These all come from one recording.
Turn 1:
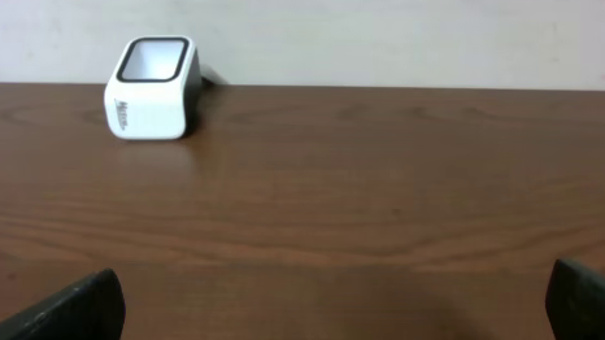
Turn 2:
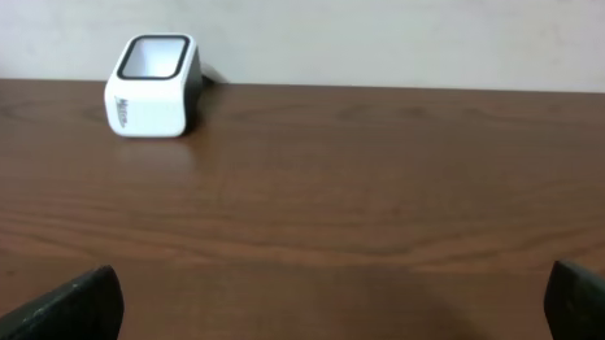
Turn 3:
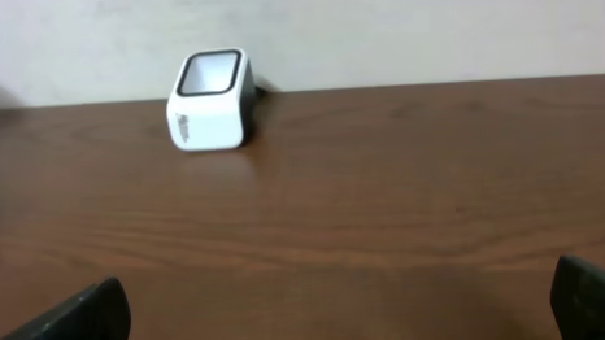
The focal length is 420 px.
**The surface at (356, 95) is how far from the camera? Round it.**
About 23in.

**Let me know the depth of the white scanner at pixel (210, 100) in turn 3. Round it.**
About 19in.

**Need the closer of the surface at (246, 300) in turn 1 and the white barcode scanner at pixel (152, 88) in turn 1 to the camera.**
The surface at (246, 300) in turn 1.

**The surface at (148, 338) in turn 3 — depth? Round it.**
About 12in.

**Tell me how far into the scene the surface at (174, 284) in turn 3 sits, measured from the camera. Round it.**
About 13in.

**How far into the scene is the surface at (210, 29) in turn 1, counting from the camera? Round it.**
About 23in.

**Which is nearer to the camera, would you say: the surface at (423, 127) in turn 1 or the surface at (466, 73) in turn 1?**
The surface at (423, 127) in turn 1.

